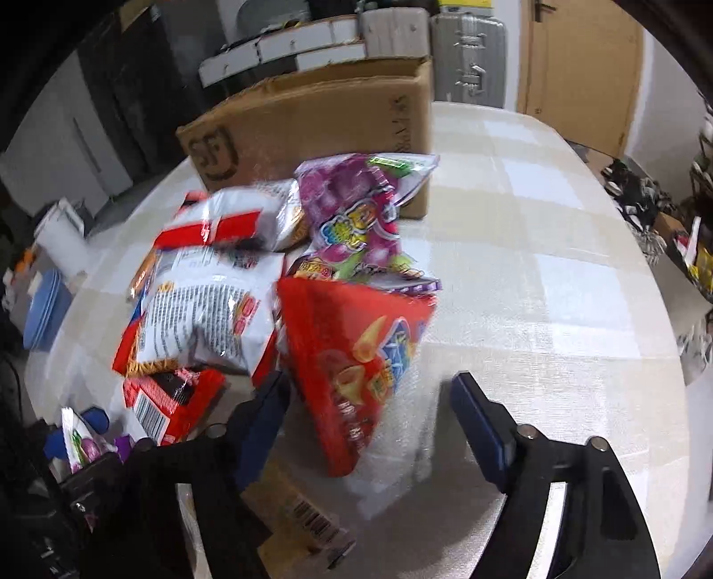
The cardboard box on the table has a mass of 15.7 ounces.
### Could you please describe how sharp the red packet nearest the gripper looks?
Slightly soft and blurry.

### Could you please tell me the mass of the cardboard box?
The cardboard box has a mass of 15.7 ounces.

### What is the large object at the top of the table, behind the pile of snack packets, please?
It is a brown cardboard box.

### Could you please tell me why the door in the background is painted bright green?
The door in the background is actually a light wood-brown colour, not bright green.

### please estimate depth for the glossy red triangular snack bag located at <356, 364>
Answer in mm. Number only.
92

